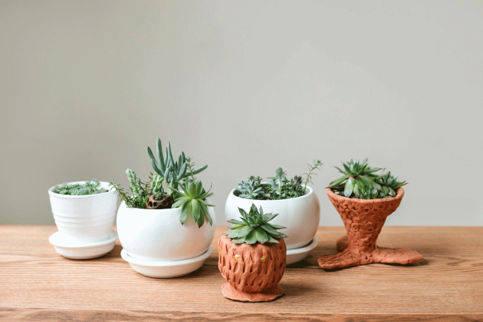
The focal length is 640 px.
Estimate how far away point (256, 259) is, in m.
0.84
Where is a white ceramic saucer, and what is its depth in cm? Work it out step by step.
Location: (166, 265)
Edge pixels: (123, 259), (202, 264)
Size in pixels = sqrt((202 - 123)^2 + (264 - 259)^2) = 79 px
Actual size ≈ 11.5 cm
Distance from the camera = focal length * actual size / size in pixels = 640 * 11.5 / 79 = 93.2 cm
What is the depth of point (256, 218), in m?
0.87
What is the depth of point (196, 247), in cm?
92.2
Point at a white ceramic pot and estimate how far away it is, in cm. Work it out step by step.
Location: (162, 233)
Edge pixels: (118, 228), (212, 238)
Size in pixels = sqrt((212 - 118)^2 + (238 - 228)^2) = 95 px
Actual size ≈ 13.4 cm
Distance from the camera = focal length * actual size / size in pixels = 640 * 13.4 / 95 = 90.3 cm
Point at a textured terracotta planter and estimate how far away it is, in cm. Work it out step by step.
Location: (365, 233)
Edge pixels: (361, 199), (369, 263)
Size in pixels = sqrt((369 - 361)^2 + (263 - 199)^2) = 64 px
Actual size ≈ 9.7 cm
Distance from the camera = focal length * actual size / size in pixels = 640 * 9.7 / 64 = 97.0 cm
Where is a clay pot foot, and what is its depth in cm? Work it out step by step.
Location: (366, 257)
Edge pixels: (318, 257), (420, 255)
Size in pixels = sqrt((420 - 318)^2 + (257 - 255)^2) = 102 px
Actual size ≈ 15.5 cm
Distance from the camera = focal length * actual size / size in pixels = 640 * 15.5 / 102 = 97.3 cm
